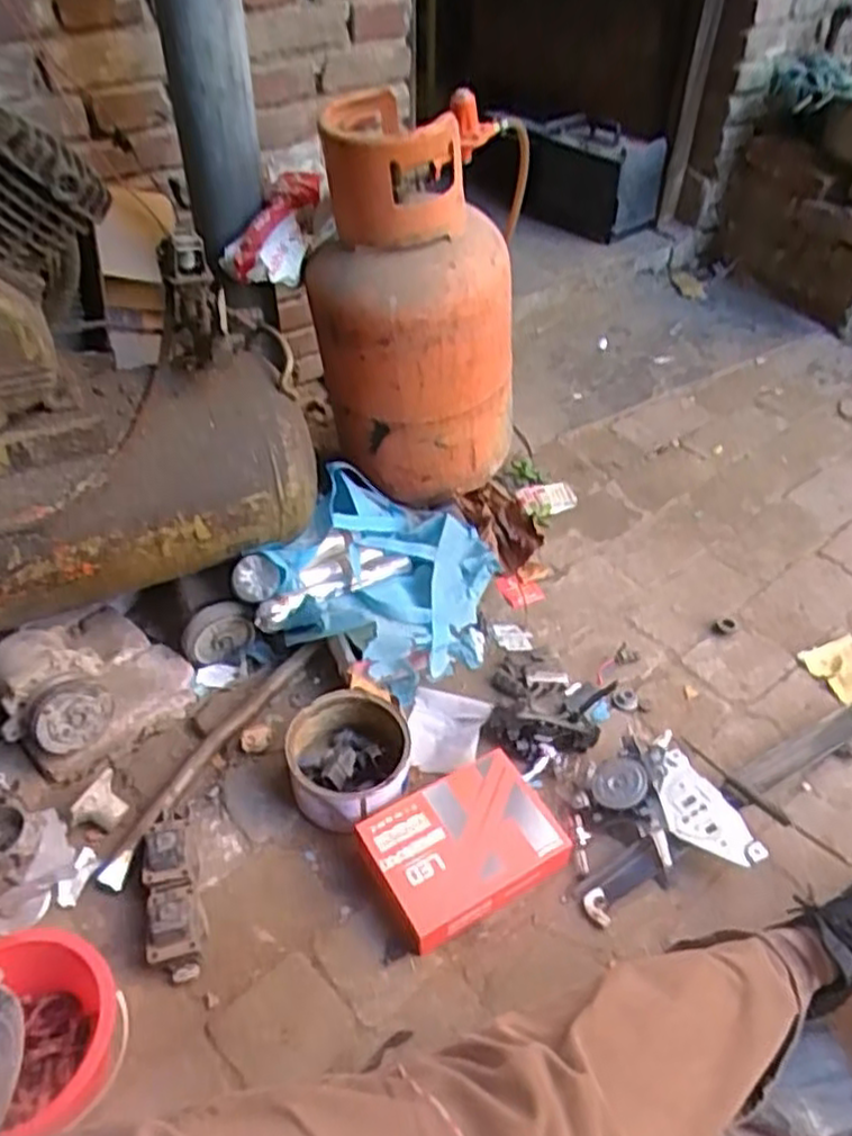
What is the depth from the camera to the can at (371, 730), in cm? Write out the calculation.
Edge pixels: (347, 688), (347, 833)
Actual span parallel to the image plane ≈ 18.2 cm
Span in the image = 833 − 688 = 145 px
Focal length ≈ 800 px
Distance from the camera = focal length × actual span / span in the image = 800 × 18.2 / 145 = 100.4 cm
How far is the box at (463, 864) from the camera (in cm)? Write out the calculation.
Edge pixels: (383, 896), (544, 802)
Actual span parallel to the image plane ≈ 22.1 cm
Span in the image = √((544 − 383)² + (896 − 802)²) = 186 px
Distance from the camera = focal length × actual span / span in the image = 800 × 22.1 / 186 = 95.1 cm
